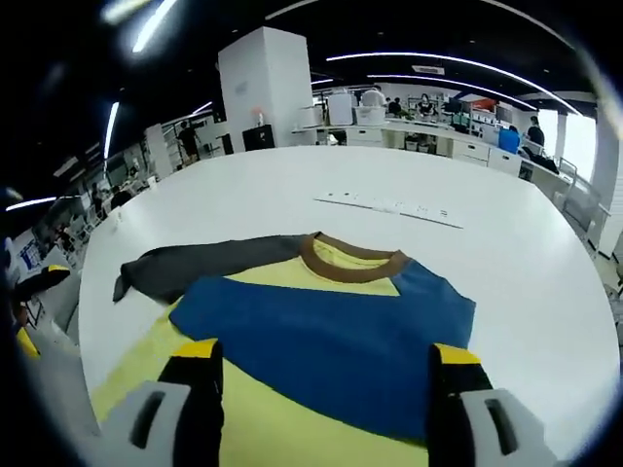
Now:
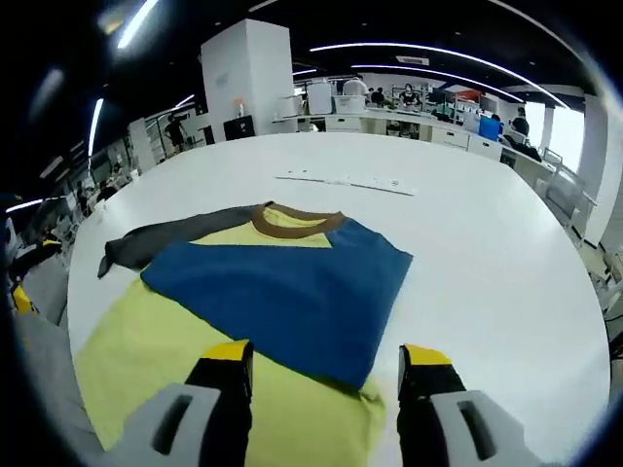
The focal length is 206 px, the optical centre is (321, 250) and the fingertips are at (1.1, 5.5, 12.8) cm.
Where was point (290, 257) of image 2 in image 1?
[354, 307]
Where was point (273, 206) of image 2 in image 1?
[322, 238]
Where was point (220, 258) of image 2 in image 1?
[267, 302]
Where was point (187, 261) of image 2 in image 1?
[225, 302]
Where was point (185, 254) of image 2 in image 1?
[222, 293]
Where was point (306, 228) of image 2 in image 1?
[367, 270]
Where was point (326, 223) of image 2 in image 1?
[389, 265]
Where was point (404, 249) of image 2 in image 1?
[466, 295]
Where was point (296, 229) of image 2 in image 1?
[356, 270]
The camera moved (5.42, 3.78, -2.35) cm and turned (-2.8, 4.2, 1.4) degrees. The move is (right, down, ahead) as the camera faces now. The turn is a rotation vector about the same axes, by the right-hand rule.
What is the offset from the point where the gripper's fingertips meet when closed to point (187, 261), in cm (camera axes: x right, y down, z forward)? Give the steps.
In image 1: (225, 302)
Lens distortion: too large to triangulate
Depth ≈ 22.5 cm
Right of the camera ≈ -17.3 cm
Down from the camera ≈ 1.4 cm
Offset = (right, down, depth) - fingertips = (-17.3, 1.4, 22.5) - (1.1, 5.5, 12.8) = (-18.4, -4.1, 9.7) cm
Between the fingers? no
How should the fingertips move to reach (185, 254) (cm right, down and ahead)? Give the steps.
In image 1: (222, 293)
Lens distortion: too large to triangulate
Depth ≈ 23.5 cm
Right of the camera ≈ -18.4 cm
Down from the camera ≈ 0.5 cm
Offset = (right, down, depth) - fingertips = (-18.4, 0.5, 23.5) - (1.1, 5.5, 12.8) = (-19.5, -5.0, 10.7) cm
Between the fingers? no
